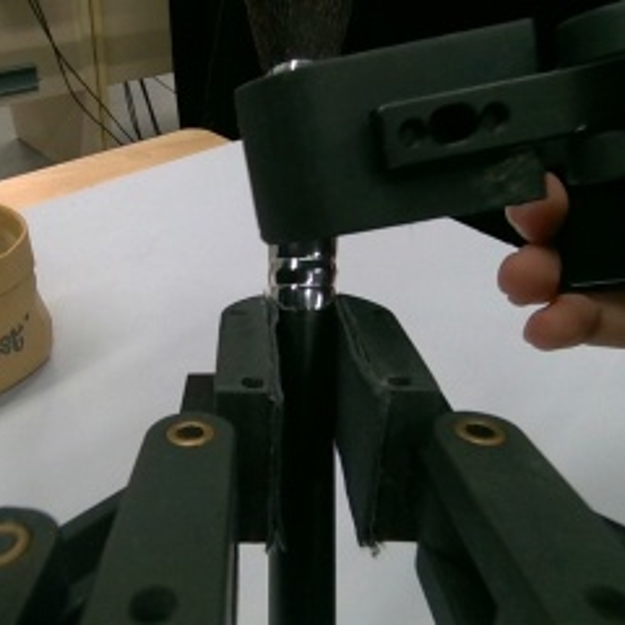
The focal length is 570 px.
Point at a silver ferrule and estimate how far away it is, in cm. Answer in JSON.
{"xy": [300, 261], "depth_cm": 8.7}
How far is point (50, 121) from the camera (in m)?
1.775
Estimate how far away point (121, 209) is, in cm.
44.5
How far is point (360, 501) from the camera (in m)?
0.079
